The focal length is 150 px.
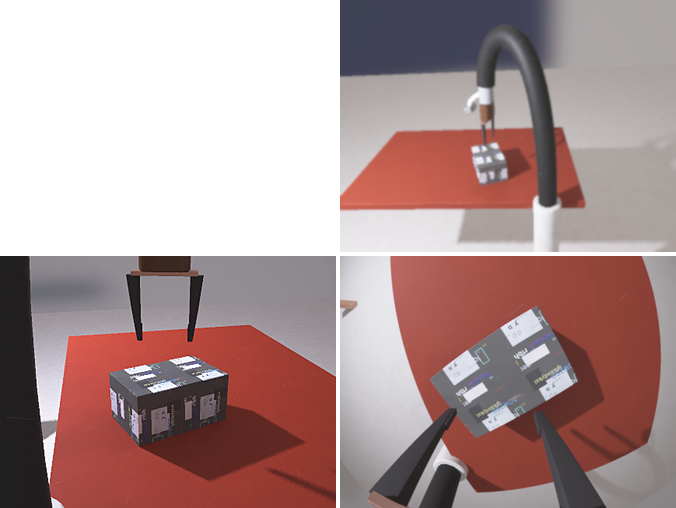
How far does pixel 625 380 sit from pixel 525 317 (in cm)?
26.6

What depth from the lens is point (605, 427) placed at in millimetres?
299

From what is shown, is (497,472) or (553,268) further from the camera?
(497,472)

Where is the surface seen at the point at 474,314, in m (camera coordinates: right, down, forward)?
(-0.056, -0.113, 0.234)

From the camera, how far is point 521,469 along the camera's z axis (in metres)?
0.335

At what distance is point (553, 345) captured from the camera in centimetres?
16.9

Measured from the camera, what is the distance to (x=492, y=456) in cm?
32.2

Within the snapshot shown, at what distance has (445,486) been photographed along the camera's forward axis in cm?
25.0

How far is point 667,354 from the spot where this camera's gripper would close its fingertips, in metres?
1.923

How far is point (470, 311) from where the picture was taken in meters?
0.233

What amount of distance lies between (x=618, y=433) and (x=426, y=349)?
18.77 inches

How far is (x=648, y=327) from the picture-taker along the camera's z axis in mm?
227

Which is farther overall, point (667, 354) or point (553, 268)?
point (667, 354)

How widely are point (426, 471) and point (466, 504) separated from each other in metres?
0.805

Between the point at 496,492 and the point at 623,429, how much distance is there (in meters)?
1.747

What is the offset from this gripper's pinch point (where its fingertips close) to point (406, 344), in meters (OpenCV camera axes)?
(-0.189, -0.099, 0.119)

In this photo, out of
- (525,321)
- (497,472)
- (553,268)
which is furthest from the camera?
(497,472)

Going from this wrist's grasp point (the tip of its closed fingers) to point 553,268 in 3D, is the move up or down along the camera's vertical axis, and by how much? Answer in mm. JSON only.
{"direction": "up", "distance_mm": 223}

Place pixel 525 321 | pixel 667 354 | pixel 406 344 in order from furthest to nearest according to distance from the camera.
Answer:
pixel 667 354
pixel 406 344
pixel 525 321

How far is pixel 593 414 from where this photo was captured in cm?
28.8

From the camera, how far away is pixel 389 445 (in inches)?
52.66

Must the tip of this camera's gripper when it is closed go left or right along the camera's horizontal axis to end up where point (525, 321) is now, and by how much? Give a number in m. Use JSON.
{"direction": "right", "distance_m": 0.031}

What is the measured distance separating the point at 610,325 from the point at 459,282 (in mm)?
287

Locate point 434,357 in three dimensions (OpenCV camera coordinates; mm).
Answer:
(-134, -45, 256)

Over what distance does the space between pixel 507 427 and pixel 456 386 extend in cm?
15.5

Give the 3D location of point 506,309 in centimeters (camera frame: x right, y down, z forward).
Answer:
(-0.3, -11.8, 23.2)
